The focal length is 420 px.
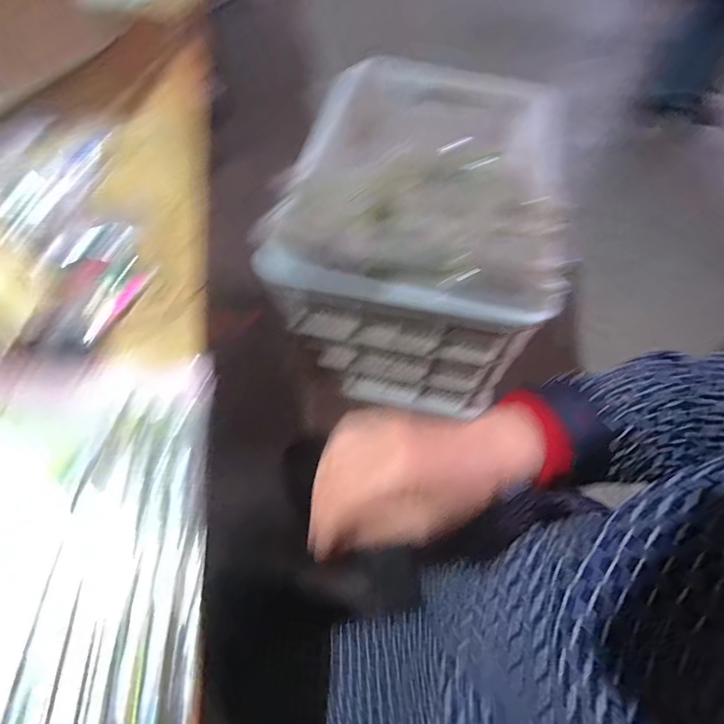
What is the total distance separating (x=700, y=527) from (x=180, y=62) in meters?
0.799

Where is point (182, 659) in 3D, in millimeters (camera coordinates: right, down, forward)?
(-117, 193, 275)

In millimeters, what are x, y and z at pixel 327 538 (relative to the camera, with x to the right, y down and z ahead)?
(-22, 111, 267)

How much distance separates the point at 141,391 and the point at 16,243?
0.224 m

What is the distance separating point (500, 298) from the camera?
56.4cm

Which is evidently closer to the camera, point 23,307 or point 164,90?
point 23,307

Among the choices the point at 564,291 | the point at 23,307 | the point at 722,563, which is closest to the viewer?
the point at 722,563

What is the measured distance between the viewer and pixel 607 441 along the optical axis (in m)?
0.291

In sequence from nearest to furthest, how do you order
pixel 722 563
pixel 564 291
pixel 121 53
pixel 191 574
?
pixel 722 563, pixel 191 574, pixel 564 291, pixel 121 53

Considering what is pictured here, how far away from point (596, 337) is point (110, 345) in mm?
1274

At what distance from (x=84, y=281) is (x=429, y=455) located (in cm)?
36.8

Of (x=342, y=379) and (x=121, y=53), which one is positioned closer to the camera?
(x=121, y=53)

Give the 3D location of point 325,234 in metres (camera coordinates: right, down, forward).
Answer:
(-0.047, -0.165, 0.545)

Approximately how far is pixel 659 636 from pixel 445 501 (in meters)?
0.116

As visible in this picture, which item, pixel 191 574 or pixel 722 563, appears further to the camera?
pixel 191 574

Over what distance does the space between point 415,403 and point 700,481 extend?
2.061 ft

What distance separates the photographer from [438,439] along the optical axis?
267 millimetres

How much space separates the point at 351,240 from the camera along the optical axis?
1.810 feet

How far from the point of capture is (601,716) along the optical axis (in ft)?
0.617

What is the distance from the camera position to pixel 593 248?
5.000 ft

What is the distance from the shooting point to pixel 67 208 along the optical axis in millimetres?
425

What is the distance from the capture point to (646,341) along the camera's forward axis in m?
1.413

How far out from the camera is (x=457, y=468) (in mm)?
267
